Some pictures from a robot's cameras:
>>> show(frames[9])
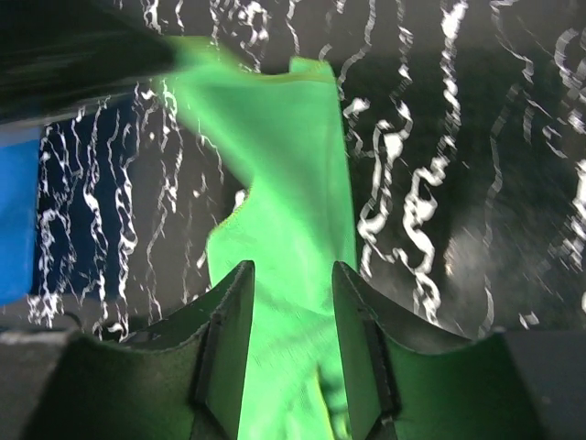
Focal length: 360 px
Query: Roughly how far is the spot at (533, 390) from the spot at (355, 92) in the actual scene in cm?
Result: Approximately 32.4 cm.
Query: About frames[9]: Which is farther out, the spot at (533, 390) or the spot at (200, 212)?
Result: The spot at (200, 212).
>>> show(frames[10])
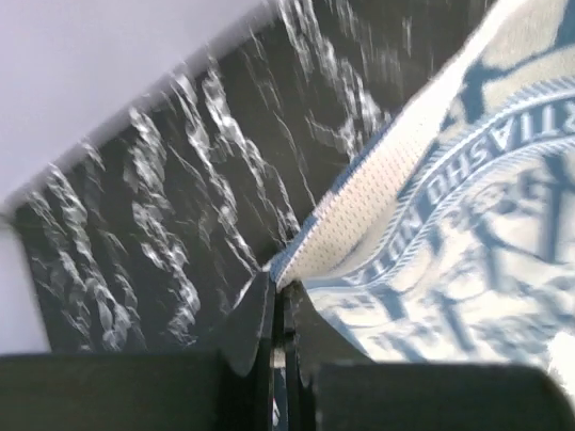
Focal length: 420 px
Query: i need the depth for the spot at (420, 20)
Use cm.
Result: Approximately 41.7 cm.
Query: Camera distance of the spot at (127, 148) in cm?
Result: Approximately 54.5 cm.
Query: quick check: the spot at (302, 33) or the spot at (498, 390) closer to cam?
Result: The spot at (498, 390).
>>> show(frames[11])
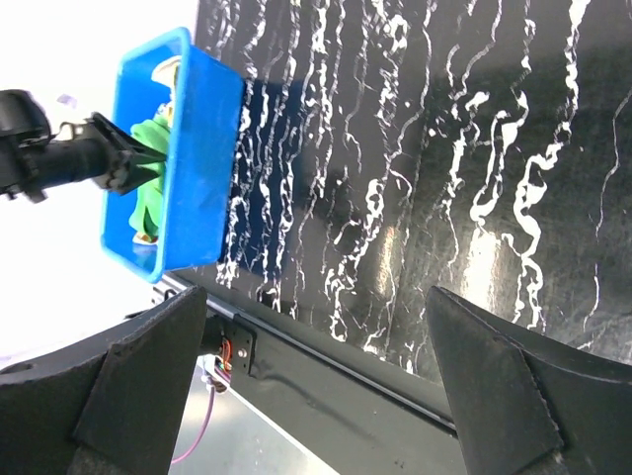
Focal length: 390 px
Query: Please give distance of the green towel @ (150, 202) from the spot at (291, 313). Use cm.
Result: Approximately 37.4 cm.
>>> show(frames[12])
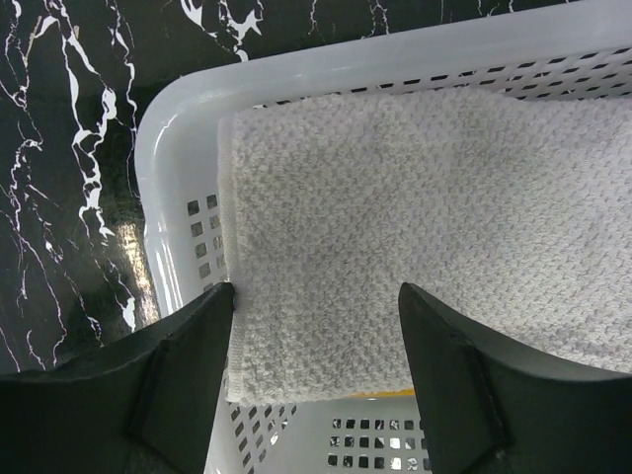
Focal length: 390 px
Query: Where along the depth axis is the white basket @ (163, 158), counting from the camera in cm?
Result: Approximately 16.1 cm.
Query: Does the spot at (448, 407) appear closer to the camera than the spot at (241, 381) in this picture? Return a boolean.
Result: True
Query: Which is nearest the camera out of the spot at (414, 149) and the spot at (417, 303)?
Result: The spot at (417, 303).
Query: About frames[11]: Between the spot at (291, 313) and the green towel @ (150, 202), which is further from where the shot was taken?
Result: The green towel @ (150, 202).
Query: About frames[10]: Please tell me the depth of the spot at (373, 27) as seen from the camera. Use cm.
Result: Approximately 43.5 cm.
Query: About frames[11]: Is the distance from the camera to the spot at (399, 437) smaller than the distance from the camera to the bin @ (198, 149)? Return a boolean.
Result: True
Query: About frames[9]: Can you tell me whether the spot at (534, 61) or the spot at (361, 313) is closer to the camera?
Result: The spot at (361, 313).
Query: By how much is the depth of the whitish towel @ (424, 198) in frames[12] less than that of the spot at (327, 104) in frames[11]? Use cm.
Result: 36.7 cm.
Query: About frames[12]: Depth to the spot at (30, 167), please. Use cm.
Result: Approximately 29.5 cm.
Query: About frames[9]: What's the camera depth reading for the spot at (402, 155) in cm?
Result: Approximately 31.1 cm.
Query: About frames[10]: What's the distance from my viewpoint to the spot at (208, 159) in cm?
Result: Approximately 49.5 cm.
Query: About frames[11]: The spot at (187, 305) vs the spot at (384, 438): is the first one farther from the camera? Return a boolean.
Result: False
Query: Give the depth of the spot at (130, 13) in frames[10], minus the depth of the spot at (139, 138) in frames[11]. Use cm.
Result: -25.2 cm.
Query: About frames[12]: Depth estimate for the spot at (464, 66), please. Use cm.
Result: Approximately 14.1 cm.
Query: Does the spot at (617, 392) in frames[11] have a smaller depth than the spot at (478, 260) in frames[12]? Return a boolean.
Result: True
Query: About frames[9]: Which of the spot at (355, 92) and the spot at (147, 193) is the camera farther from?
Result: The spot at (147, 193).
